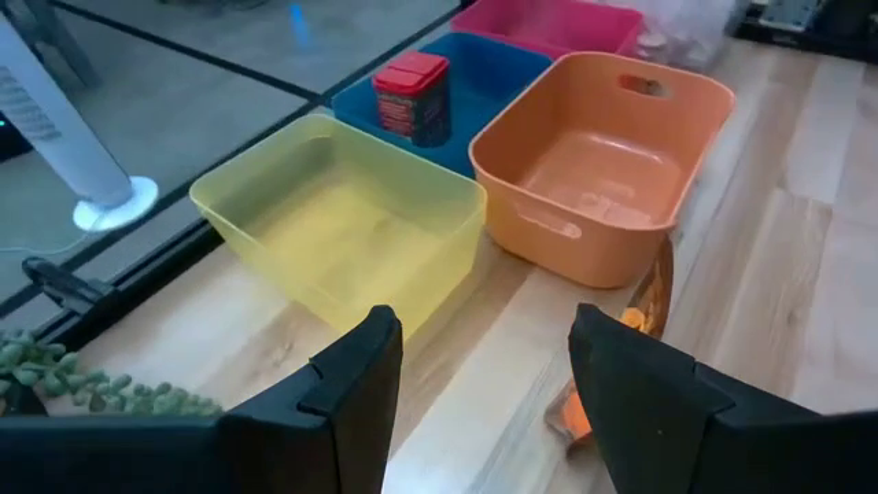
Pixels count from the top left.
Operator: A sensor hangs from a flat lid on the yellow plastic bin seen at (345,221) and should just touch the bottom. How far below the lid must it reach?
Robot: approx. 6.4 centimetres
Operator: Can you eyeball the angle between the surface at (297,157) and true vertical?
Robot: approx. 4°
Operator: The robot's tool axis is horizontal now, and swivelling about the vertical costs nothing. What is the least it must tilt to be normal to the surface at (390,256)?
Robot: approx. 89°
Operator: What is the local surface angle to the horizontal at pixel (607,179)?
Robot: approx. 1°
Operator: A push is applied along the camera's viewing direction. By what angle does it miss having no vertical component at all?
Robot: approx. 48°
